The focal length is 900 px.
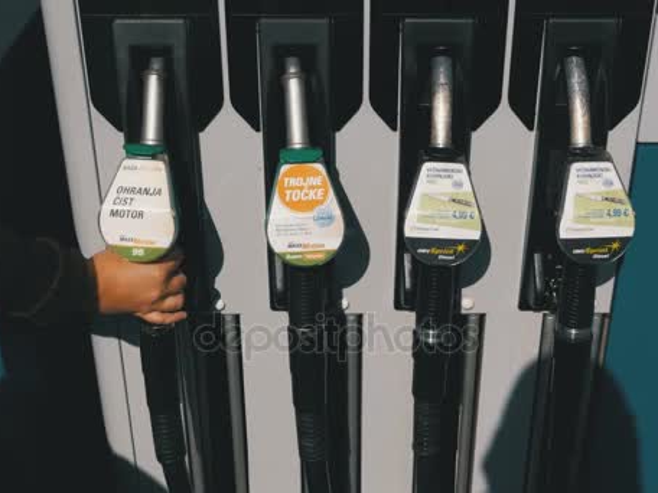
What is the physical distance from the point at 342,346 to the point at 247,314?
13 cm

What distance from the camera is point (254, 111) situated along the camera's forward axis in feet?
3.33

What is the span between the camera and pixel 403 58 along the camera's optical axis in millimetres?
987

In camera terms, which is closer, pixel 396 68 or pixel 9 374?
pixel 396 68

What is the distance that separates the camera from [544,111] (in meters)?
1.01

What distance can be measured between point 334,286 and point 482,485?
15.4 inches

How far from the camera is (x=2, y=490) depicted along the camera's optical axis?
1312 mm

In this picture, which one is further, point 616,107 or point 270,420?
point 270,420

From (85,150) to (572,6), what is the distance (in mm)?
566

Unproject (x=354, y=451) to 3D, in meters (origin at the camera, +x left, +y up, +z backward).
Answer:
(-0.04, -0.29, -1.25)

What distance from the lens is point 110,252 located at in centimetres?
106

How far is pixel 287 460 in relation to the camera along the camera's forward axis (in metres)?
1.25

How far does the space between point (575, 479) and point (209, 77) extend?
738 millimetres

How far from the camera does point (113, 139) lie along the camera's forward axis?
104cm

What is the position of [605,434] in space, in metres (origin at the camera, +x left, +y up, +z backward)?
(-0.37, -0.25, -1.21)

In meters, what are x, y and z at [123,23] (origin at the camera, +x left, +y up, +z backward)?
(0.22, 0.24, -0.98)

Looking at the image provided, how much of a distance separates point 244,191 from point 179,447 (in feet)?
1.06

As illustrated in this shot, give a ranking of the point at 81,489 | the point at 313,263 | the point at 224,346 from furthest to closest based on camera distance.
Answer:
the point at 81,489, the point at 224,346, the point at 313,263

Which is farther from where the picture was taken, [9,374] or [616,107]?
[9,374]

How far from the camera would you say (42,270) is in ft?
3.29

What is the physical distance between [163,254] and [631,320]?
23.1 inches

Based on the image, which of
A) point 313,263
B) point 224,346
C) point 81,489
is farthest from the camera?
point 81,489

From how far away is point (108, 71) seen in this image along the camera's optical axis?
1002 millimetres
